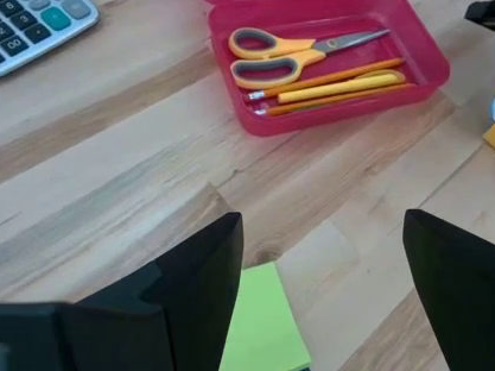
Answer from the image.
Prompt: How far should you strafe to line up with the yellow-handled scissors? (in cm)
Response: 1.1 cm left

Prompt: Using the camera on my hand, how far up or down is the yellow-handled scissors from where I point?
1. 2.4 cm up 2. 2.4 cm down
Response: 1

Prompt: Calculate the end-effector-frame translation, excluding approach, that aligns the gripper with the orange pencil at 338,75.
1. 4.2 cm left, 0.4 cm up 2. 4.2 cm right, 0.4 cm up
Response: 2

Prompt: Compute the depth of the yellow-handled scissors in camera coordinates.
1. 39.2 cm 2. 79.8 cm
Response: 1

